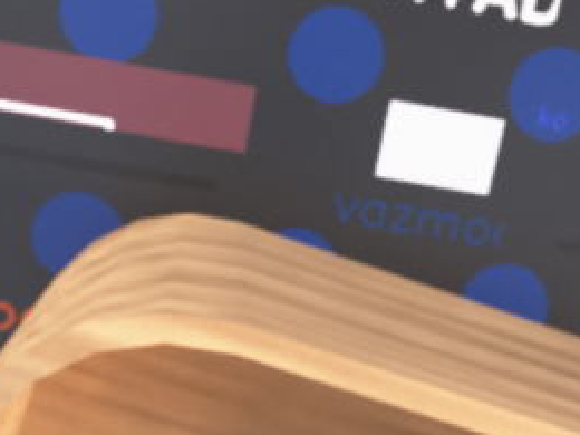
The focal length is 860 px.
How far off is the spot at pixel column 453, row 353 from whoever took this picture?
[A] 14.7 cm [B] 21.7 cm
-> [A]
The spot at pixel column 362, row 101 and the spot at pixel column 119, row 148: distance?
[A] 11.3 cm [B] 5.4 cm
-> [B]
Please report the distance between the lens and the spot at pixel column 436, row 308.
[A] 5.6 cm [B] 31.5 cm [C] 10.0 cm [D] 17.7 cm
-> [D]
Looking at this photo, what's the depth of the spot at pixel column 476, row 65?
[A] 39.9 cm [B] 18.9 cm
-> [B]
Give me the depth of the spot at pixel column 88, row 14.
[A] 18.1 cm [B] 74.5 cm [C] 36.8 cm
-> [A]
